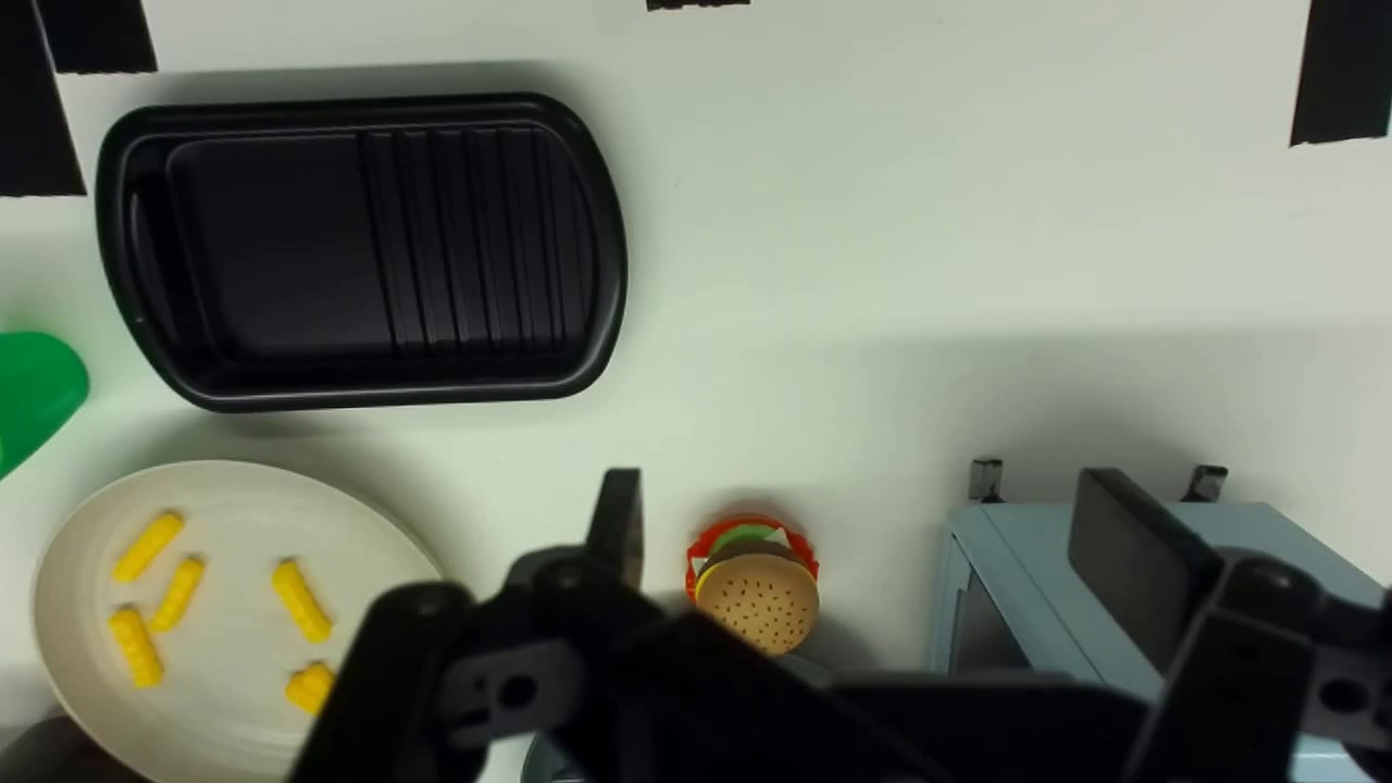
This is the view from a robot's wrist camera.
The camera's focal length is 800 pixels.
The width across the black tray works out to 155 millimeters.
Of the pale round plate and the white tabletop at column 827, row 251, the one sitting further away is the pale round plate.
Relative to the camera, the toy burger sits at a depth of 432 millimeters.
